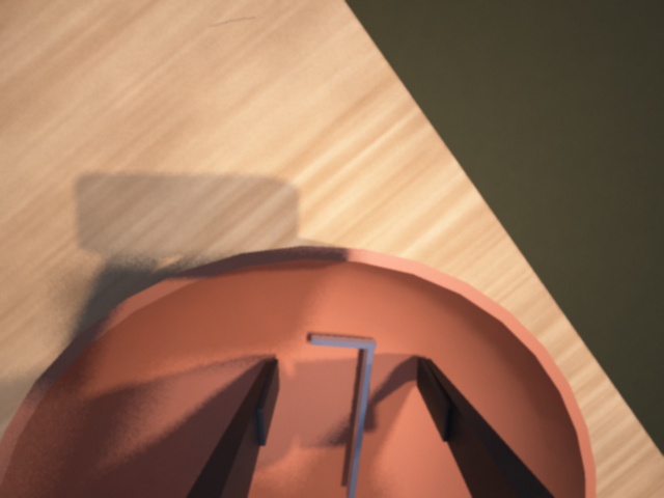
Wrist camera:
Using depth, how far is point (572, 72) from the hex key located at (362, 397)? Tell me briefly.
roughly 1.195 m
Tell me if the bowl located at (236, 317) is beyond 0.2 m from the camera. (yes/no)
no
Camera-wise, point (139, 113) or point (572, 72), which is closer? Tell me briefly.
Closer: point (139, 113)
